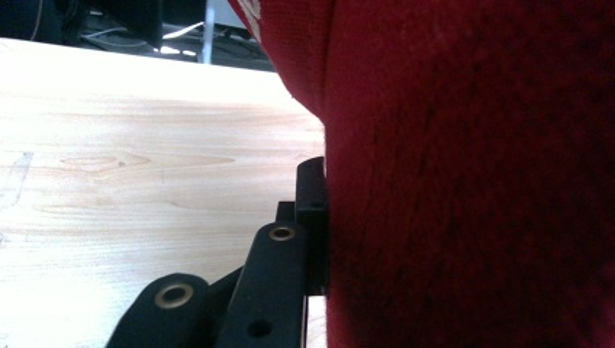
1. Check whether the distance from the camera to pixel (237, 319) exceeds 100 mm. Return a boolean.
false
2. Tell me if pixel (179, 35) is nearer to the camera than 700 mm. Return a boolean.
false
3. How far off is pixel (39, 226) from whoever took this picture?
197 mm
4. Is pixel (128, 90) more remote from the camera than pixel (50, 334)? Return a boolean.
true
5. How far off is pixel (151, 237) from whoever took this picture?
214 mm
